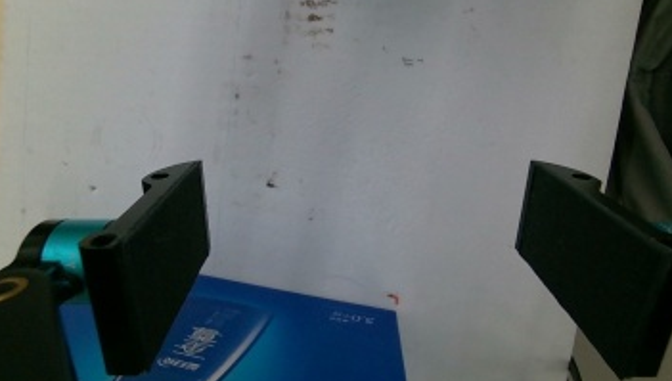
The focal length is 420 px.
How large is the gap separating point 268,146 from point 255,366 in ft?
0.54

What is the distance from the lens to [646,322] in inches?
2.81

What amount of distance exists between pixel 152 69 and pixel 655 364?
0.35 metres

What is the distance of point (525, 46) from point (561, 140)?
76mm

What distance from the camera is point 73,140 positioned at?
340 mm

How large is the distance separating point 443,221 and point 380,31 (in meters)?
0.15

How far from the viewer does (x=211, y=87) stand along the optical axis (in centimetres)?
32.8

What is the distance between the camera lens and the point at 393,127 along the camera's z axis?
32.2 centimetres

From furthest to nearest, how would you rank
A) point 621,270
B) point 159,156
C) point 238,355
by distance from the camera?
point 159,156 → point 238,355 → point 621,270

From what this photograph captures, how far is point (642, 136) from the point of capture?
0.34m

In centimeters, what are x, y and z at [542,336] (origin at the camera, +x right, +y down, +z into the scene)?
(16.2, 11.4, 33.2)

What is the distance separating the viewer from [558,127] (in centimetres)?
31.5

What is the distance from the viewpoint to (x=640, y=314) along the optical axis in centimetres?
7.2

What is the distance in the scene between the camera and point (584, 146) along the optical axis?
0.32 metres

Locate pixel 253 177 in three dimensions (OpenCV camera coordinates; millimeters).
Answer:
(-67, -11, 333)

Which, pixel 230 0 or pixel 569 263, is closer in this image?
pixel 569 263

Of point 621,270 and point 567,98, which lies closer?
point 621,270

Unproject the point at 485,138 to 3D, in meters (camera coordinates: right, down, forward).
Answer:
(0.114, -0.040, 0.319)

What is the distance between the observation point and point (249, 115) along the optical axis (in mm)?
328

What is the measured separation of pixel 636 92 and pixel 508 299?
0.654 ft

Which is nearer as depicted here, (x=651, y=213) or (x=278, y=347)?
(x=278, y=347)

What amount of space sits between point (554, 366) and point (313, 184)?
238 millimetres

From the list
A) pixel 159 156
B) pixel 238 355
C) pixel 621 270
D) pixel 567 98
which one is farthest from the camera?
pixel 159 156
